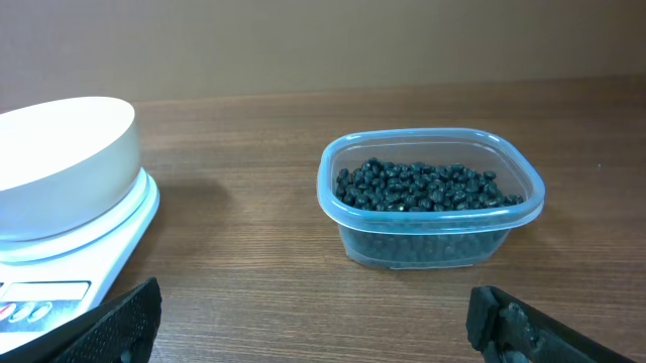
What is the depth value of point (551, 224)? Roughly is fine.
Depth: 0.30 metres.
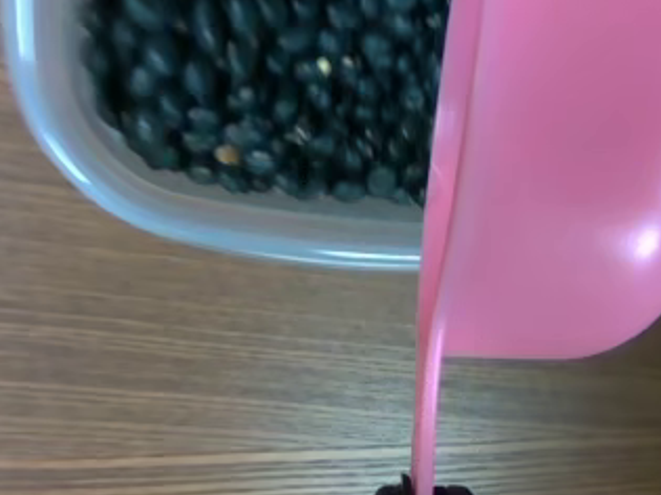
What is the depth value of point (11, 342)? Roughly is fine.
Depth: 0.23 metres.
